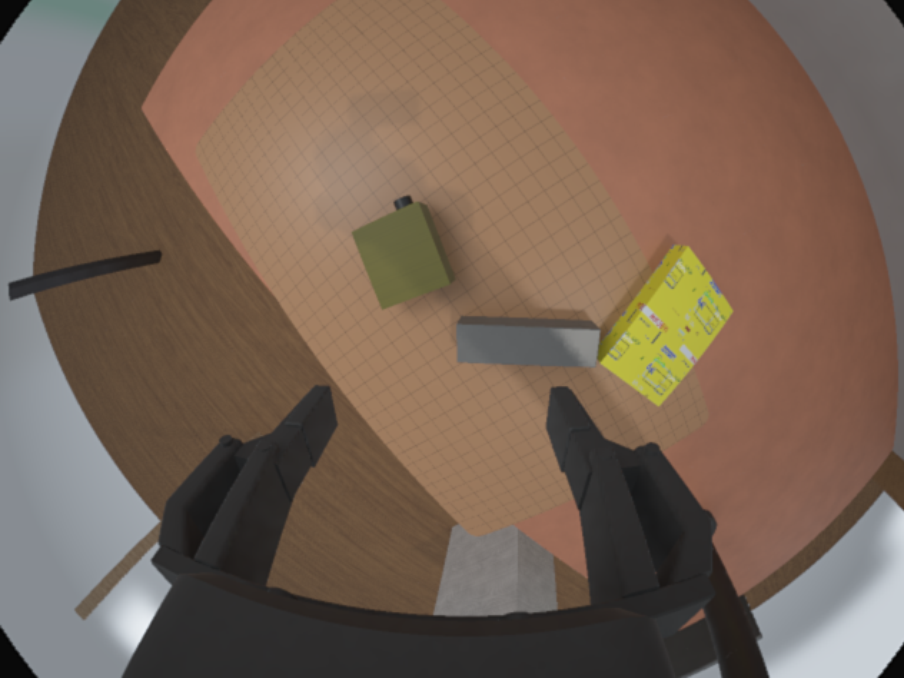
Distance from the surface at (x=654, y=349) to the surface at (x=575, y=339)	0.091m
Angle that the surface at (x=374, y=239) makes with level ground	0°
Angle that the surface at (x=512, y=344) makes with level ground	0°
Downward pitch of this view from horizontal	71°
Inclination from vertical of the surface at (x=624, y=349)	75°
